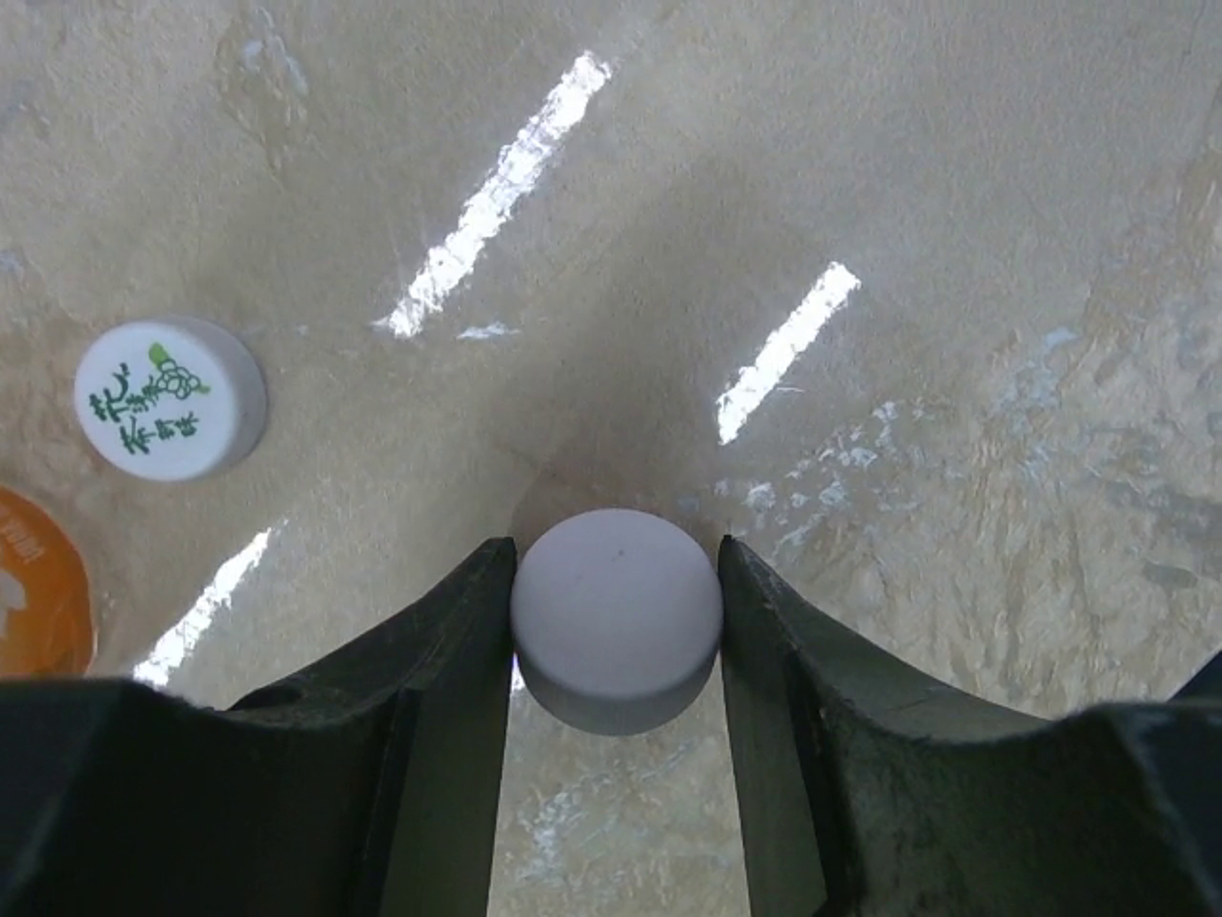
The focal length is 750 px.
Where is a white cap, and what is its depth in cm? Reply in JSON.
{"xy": [615, 627], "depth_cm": 13.5}
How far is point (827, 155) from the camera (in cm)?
14.0
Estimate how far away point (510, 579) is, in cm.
13.6
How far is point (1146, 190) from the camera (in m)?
0.14
